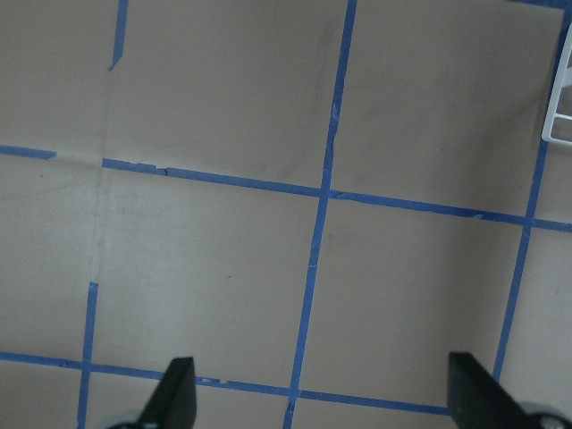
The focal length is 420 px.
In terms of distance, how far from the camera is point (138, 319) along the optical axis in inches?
18.83

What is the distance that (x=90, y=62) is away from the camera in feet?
1.468

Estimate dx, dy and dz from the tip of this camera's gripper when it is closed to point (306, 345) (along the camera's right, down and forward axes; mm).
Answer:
(9, 95, 325)

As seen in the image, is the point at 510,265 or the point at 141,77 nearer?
the point at 141,77

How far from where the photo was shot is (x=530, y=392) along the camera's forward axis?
1.623ft

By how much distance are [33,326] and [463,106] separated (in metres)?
0.547

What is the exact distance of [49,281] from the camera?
0.472 m

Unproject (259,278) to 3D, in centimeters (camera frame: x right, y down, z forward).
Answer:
(-3.2, 7.3, 47.6)

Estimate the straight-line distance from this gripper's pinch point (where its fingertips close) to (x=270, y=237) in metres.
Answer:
0.314

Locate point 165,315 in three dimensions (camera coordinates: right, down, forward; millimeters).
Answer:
(-140, 116, 478)

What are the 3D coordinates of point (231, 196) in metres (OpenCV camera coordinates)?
(-0.064, -0.021, 0.466)

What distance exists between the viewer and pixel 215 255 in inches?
18.59

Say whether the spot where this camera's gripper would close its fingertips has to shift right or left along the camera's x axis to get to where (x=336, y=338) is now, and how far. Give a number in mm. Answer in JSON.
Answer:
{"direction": "right", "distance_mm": 45}

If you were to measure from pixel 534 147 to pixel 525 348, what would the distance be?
0.235m

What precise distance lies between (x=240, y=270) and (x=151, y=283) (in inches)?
4.05

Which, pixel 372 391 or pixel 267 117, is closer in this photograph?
pixel 267 117

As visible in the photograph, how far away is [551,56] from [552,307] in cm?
28.6

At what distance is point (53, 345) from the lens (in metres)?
0.480

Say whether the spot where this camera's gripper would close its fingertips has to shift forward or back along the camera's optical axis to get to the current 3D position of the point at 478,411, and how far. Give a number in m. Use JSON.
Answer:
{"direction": "back", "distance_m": 0.040}

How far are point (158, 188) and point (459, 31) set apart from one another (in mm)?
372

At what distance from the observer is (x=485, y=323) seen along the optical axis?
0.486 meters

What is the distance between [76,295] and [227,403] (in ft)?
0.706

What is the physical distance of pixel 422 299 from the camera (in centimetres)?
48.2

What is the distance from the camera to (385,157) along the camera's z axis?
46.4cm
